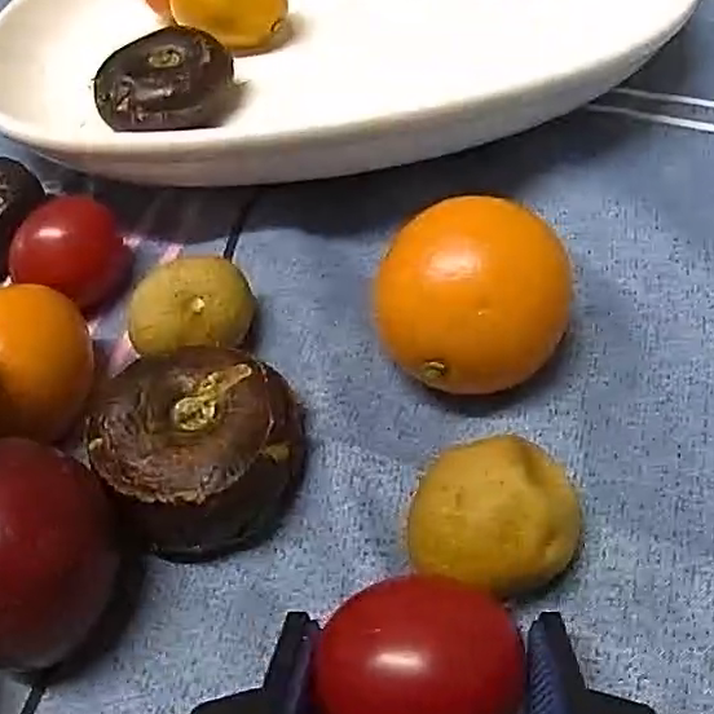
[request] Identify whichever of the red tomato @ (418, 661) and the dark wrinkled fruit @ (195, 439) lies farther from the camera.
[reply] dark wrinkled fruit
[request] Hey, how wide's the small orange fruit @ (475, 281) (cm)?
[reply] 3.7
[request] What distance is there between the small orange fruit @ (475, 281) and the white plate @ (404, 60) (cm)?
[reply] 13.7
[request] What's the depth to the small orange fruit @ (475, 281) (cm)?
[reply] 13.9
